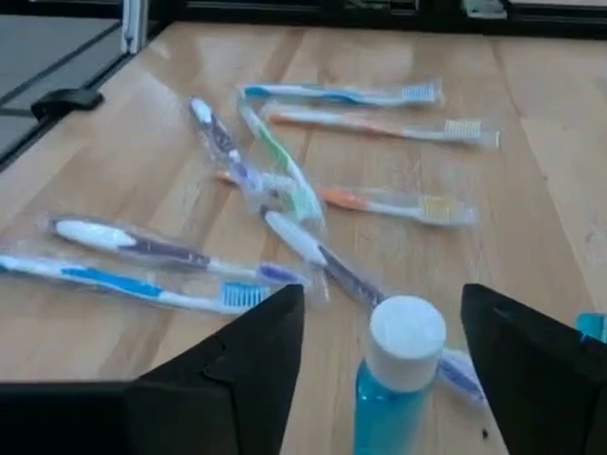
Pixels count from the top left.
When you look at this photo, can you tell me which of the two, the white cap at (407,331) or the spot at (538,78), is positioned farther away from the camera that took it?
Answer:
The spot at (538,78)
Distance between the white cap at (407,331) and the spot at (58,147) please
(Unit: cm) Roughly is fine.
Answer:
35 cm
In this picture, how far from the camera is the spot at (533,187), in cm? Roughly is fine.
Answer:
29 cm
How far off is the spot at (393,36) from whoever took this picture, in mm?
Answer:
512 mm
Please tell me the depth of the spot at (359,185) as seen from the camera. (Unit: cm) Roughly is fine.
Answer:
30 cm
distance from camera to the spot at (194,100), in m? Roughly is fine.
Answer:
0.40 m
